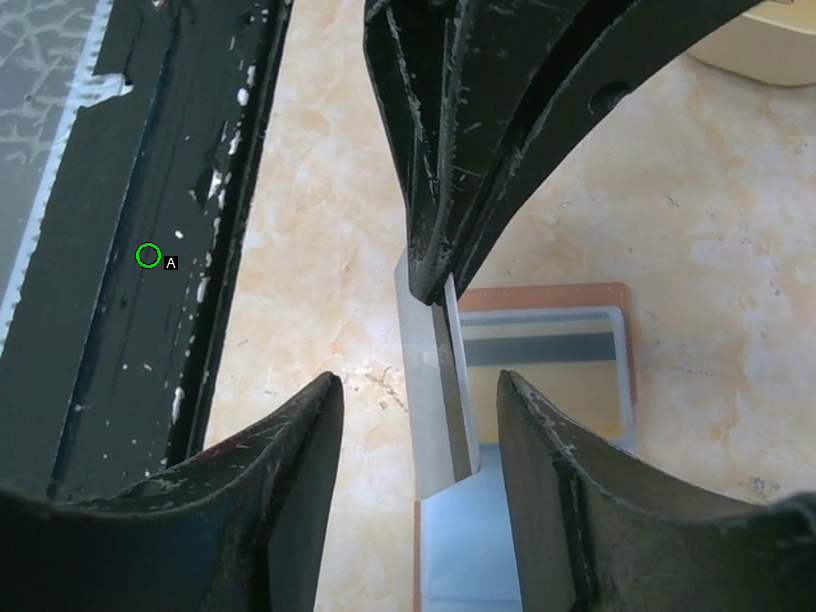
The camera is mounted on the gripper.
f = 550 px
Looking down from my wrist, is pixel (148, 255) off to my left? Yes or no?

Yes.

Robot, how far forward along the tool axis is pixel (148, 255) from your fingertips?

149 mm.

